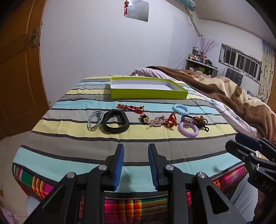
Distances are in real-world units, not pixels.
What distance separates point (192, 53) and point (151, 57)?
138.4cm

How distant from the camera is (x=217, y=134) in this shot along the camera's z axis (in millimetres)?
227

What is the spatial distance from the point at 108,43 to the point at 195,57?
6.772 feet

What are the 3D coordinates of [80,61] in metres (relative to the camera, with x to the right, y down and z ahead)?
(-0.676, -0.617, 1.071)

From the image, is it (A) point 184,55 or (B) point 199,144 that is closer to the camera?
(B) point 199,144

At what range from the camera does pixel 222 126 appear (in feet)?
0.836

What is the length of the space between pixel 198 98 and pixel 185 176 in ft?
1.362

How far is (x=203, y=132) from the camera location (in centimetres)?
23.0

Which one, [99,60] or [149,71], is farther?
[99,60]

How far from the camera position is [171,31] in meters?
1.541

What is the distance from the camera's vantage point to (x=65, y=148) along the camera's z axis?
0.149 meters

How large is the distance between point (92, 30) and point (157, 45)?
1.081m

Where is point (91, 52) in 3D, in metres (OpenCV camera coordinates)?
(-0.556, -0.730, 1.090)

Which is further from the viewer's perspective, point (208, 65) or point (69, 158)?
point (208, 65)

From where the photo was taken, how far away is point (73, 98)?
0.303 metres

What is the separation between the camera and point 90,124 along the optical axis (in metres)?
0.216

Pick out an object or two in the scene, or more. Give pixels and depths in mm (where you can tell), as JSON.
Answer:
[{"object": "shallow lime-green box", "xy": [147, 94], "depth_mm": 337}, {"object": "purple coil tie", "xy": [189, 129]}, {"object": "red knotted cord", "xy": [131, 107]}, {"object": "blue coil tie", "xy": [180, 109]}, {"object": "cluttered shelf", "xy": [200, 63], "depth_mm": 1977}, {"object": "black wristband", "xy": [116, 124], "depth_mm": 227}]

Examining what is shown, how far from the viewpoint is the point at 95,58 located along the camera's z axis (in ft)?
3.772
